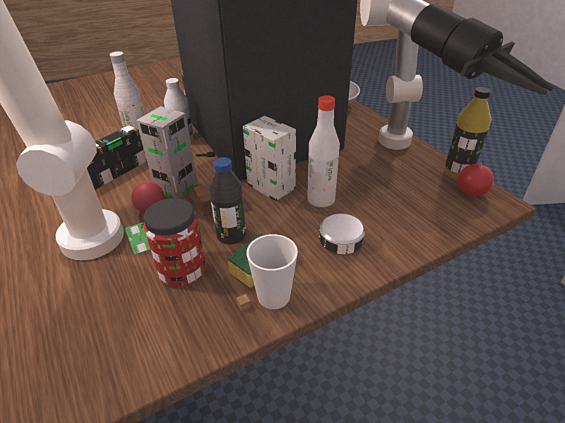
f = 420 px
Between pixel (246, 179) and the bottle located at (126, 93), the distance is 36 centimeters.
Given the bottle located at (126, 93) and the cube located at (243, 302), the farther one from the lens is the bottle.
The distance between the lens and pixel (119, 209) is 90 centimeters.
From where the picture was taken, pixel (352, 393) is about 147 centimeters away.
